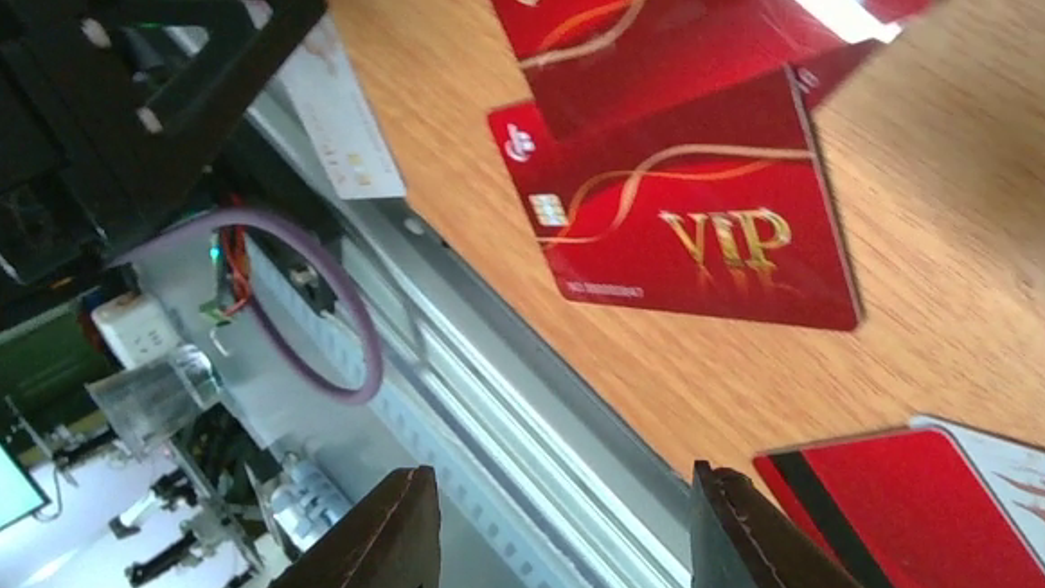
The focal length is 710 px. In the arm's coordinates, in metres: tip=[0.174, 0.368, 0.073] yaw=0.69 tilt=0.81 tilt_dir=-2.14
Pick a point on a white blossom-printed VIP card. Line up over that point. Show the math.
White blossom-printed VIP card: pixel (319, 80)
Spot straight below the gripper: (804, 289)
Offset right in the image ≈ -0.170 m
Offset up in the image ≈ -0.013 m (measured in the arm's xy plane; from this camera angle, the point appears above the landing spot)
Image right, in the arm's axes = (cos(yaw), sin(yaw)) = (cos(0.69), sin(0.69)) = (0.771, 0.637)
Image up, in the arm's axes = (-sin(yaw), cos(yaw)) = (-0.637, 0.771)
Move = offset right × image right + offset up × image up = -0.170 × (0.771, 0.637) + (-0.013) × (-0.637, 0.771) = (-0.123, -0.118) m
Goal = tip + move = (0.174, 0.368) + (-0.123, -0.118) = (0.051, 0.250) m
Length of the move = √((-0.123)² + (-0.118)²) = 0.170 m
Already lined up (within 0.02 m)? 0.170 ≥ 0.02, so no
